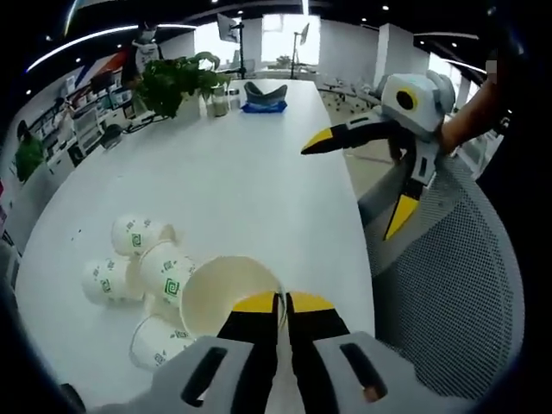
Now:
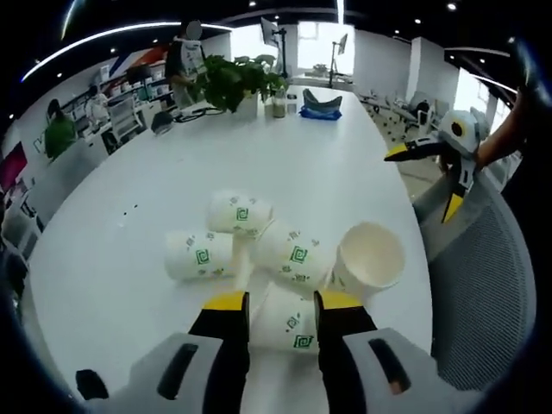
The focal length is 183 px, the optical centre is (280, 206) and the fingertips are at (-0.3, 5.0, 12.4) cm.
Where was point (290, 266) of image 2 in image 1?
[167, 298]
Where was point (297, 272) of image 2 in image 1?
[175, 305]
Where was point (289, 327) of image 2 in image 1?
[156, 362]
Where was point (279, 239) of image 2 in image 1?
[155, 269]
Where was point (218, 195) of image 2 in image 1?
[121, 220]
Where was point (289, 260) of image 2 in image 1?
[164, 293]
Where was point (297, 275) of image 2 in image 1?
[176, 308]
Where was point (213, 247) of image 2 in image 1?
[112, 276]
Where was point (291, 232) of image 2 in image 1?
[166, 262]
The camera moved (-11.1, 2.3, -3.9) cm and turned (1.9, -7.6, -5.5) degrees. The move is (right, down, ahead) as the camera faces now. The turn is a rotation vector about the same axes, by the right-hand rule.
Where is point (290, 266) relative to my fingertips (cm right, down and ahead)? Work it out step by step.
Same point in image 1: (167, 298)
Lens distortion: too large to triangulate
Depth ≈ 19.0 cm
Right of the camera ≈ 1.1 cm
Down from the camera ≈ 6.4 cm
From the fingertips = (right, down, depth) - fingertips = (1.1, 6.4, 19.0) - (-0.3, 5.0, 12.4) = (1.4, 1.4, 6.6) cm
Would the fingertips close on that exact spot? no
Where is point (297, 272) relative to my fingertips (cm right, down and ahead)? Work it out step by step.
Same point in image 1: (175, 305)
Lens distortion: too large to triangulate
Depth ≈ 18.9 cm
Right of the camera ≈ 1.9 cm
Down from the camera ≈ 7.2 cm
From the fingertips = (right, down, depth) - fingertips = (1.9, 7.2, 18.9) - (-0.3, 5.0, 12.4) = (2.2, 2.2, 6.5) cm
Would the fingertips close on that exact spot? no
